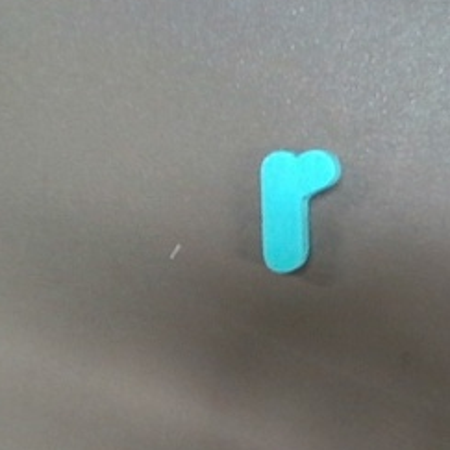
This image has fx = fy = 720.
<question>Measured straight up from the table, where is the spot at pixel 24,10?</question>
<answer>about 0.0cm</answer>
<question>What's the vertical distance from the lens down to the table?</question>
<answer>about 15.9cm</answer>
